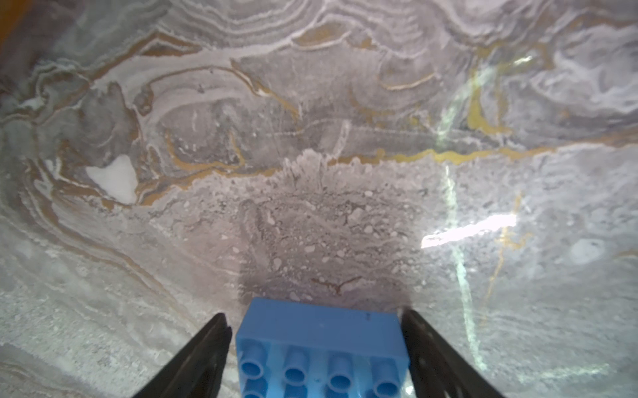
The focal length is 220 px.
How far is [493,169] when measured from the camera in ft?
0.242

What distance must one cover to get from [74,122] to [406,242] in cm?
13.2

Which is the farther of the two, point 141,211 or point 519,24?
point 141,211

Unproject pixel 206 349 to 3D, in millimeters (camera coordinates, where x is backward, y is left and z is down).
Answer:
(-76, 37, 49)

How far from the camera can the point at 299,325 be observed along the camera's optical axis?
0.086 metres

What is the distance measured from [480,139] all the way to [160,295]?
14.4 centimetres

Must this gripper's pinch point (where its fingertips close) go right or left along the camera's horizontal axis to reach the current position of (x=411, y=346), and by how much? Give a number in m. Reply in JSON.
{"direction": "right", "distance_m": 0.037}

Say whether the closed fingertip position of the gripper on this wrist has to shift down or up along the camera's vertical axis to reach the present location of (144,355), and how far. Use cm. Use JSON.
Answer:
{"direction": "down", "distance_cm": 3.0}

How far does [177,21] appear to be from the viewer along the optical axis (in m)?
0.070

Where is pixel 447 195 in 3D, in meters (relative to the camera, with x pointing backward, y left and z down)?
(-0.078, -0.045, 0.000)

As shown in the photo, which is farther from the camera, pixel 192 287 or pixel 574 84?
pixel 192 287

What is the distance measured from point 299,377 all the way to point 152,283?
0.078 metres

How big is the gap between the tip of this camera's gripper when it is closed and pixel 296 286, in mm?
16

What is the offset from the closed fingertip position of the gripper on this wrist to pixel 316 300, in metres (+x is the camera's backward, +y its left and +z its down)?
(-0.002, 0.000, -0.007)

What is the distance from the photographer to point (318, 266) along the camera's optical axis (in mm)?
92

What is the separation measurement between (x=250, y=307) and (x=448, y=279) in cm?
8.0

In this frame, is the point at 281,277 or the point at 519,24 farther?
the point at 281,277

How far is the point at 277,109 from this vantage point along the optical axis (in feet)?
0.245

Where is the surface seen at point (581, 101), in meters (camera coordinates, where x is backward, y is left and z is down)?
(-0.066, -0.078, -0.026)

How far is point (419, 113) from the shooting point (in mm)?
71

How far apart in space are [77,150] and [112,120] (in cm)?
2.1

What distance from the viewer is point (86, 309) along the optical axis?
11.4cm

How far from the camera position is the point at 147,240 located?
0.097 metres

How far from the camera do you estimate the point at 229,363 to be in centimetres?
11.6

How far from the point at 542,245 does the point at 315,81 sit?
0.096 meters
